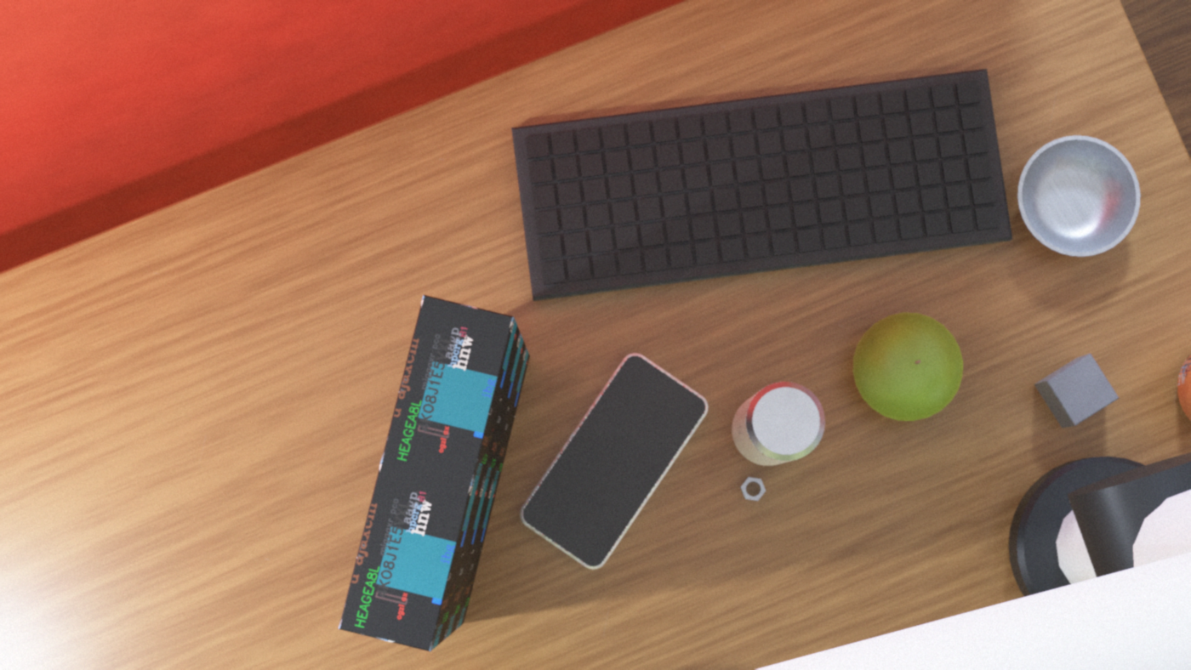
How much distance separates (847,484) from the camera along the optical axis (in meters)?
1.35

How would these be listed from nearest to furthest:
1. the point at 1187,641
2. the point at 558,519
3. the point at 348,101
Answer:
the point at 1187,641, the point at 558,519, the point at 348,101

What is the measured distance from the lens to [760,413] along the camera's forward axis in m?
1.23

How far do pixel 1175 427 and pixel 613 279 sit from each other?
42.9 centimetres

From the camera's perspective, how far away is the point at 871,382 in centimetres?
130.4

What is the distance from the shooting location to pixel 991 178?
136.3 cm

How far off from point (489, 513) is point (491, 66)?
468 mm

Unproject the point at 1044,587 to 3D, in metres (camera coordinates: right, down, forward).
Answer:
(0.321, 0.181, 1.313)

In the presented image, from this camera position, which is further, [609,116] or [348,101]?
[348,101]

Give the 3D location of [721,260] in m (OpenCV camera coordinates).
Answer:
(0.093, -0.055, 1.357)

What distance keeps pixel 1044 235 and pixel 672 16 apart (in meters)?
0.32

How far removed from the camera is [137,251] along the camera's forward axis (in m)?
1.37

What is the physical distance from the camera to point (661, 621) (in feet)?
4.41

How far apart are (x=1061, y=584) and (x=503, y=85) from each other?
549 mm

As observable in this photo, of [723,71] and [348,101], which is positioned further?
[348,101]

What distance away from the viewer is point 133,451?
1.36 metres

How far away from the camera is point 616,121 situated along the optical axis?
4.485 ft
